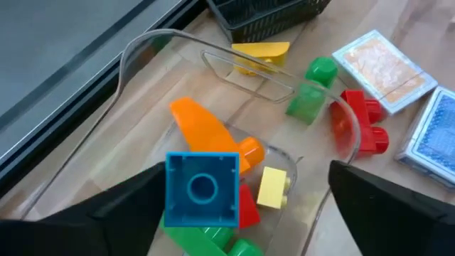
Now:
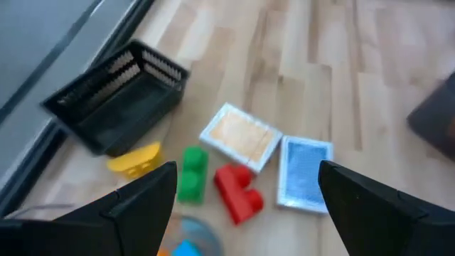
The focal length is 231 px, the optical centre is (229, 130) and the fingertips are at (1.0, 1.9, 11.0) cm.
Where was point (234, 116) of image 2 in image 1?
[379, 47]
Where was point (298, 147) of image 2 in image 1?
[452, 105]
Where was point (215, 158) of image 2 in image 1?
[340, 83]
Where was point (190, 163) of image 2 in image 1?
[319, 73]
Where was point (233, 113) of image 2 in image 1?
[380, 43]
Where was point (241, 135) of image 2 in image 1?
[382, 68]
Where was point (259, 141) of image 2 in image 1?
[403, 81]
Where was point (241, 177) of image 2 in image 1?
[371, 110]
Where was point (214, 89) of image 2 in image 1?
[359, 14]
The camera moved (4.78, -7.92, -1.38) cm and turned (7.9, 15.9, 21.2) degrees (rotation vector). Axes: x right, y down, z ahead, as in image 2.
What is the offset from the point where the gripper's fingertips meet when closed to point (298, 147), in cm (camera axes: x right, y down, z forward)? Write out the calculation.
In image 1: (452, 105)
Lens distortion: small
Corrected for the turn = (452, 105) rotated by (-7.9, -15.9, -21.2) degrees = (337, 85)
Shift in y = 85 - 147 = -62 px
Pixels from centre = 85 - 130 = -45 px
Depth = (focal length · move down - pixels from centre · move ahead) / shift = (231 · (-7.92) - (-45) · (-1.38)) / (-62) = (-1829.52 - 62.1) / (-62) = -1891.62 / (-62) = 30.5 cm
Right of the camera = (x - centre x) · depth / focal length = (298 - 229) · 30.5 / 231 = 9.1 cm
Down from the camera = (y - centre y) · depth / focal length = (147 - 130) · 30.5 / 231 = 2.2 cm
From the fingertips = (right, down, depth) - fingertips = (9.1, 2.2, 30.5) - (1.0, 1.9, 11.0) = (8.1, 0.3, 19.5) cm
Between the fingers? no
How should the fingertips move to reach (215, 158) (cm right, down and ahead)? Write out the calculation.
In image 1: (340, 83)
Lens distortion: small
Corrected for the turn = (340, 83) rotated by (-7.9, -15.9, -21.2) degrees = (252, 95)
Shift in y = 95 - 158 = -63 px
Pixels from centre = 95 - 130 = -35 px
Depth = (focal length · move down - pixels from centre · move ahead) / shift = (231 · (-7.92) - (-35) · (-1.38)) / (-63) = (-1829.52 - 48.3) / (-63) = -1877.82 / (-63) = 29.8 cm
Right of the camera = (x - centre x) · depth / focal length = (215 - 229) · 29.8 / 231 = -1.8 cm
Down from the camera = (y - centre y) · depth / focal length = (158 - 130) · 29.8 / 231 = 3.6 cm
From the fingertips = (right, down, depth) - fingertips = (-1.8, 3.6, 29.8) - (1.0, 1.9, 11.0) = (-2.8, 1.7, 18.8) cm
Between the fingers? no
